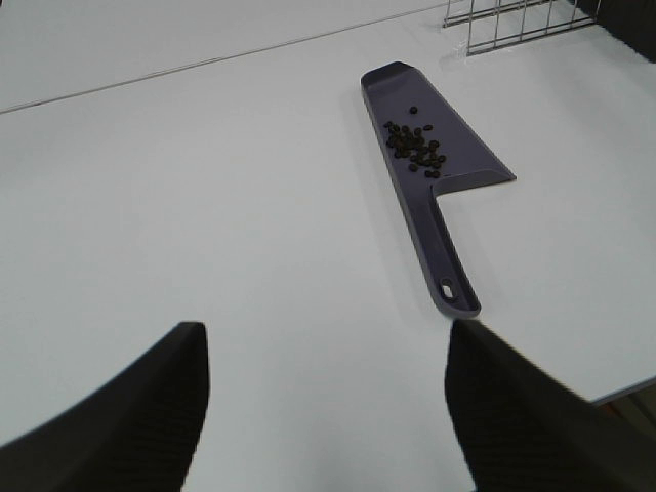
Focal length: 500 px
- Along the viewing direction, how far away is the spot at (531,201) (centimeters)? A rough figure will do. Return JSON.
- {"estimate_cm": 48}
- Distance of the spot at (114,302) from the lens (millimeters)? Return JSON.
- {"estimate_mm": 451}
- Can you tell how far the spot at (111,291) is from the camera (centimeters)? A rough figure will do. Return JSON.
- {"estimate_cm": 46}
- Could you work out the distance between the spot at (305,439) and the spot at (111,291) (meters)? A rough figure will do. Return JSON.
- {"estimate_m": 0.23}
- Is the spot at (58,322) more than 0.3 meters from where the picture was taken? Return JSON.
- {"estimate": true}
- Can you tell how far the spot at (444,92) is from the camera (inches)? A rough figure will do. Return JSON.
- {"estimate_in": 24}
